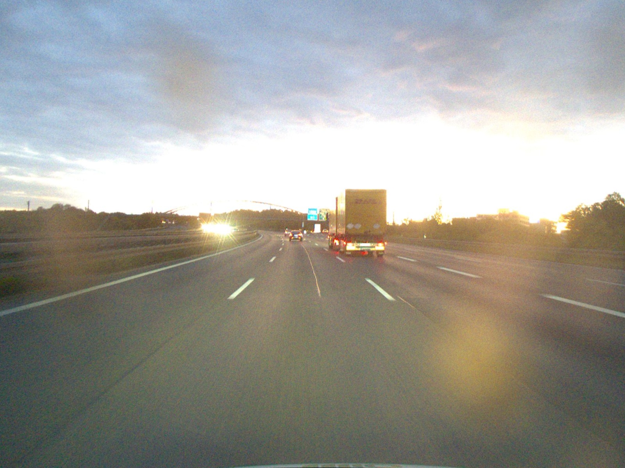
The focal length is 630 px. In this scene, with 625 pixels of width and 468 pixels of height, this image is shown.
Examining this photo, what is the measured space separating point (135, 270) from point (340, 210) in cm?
2088

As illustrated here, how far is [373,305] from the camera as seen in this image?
13096 mm

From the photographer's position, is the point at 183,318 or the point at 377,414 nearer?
the point at 377,414

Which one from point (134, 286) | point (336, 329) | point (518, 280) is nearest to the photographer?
point (336, 329)

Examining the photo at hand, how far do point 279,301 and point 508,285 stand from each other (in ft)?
23.1

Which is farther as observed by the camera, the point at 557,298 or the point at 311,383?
the point at 557,298

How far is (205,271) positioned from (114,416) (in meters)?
19.1

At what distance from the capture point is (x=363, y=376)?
22.2ft

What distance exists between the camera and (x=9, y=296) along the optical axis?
45.9ft

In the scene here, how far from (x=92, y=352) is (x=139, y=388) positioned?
2.18 m

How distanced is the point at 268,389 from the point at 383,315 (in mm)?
5718

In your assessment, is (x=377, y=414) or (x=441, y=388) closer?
(x=377, y=414)

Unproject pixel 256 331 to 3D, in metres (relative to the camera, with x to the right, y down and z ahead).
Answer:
(-0.86, 1.43, 9.71)

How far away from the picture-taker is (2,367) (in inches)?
283

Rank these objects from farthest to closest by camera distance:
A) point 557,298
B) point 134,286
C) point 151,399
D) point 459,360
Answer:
point 134,286, point 557,298, point 459,360, point 151,399

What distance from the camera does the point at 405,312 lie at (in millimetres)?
11894

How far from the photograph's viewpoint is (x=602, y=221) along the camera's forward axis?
4271cm

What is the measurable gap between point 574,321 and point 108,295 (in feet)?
34.3

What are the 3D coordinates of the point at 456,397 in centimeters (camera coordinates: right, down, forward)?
(133, 144, 581)

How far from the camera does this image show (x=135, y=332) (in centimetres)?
961

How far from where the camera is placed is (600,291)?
1560cm

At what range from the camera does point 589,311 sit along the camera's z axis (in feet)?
39.0

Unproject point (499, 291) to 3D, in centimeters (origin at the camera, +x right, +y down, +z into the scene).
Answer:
(468, 139, 1582)
